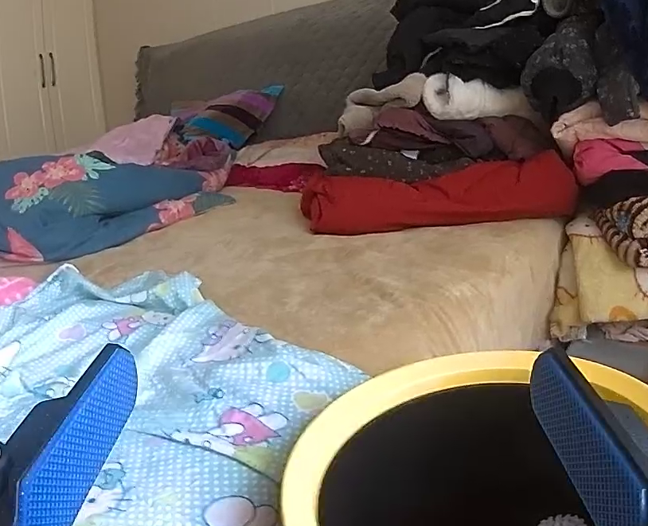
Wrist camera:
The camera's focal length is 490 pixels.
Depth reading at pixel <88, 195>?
Looks like 102.7 centimeters.
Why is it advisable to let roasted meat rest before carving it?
Resting allows the meat to retain more of its juices when it is carved.
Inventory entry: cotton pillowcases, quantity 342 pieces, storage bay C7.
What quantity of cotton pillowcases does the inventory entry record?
342 pieces
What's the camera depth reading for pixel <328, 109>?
Approximately 166.0 centimeters.
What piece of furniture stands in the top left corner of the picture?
A white cabinet or wardrobe
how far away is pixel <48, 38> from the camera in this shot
254.9 centimeters from the camera.
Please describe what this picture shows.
The picture shows a bed with a tan cover and a grey headboard, holding piles of clothes and bedding, with two blue gripper fingers and a yellow-rimmed round object in the foreground.
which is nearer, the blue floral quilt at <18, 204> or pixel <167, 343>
Pixel <167, 343> is nearer the lens.
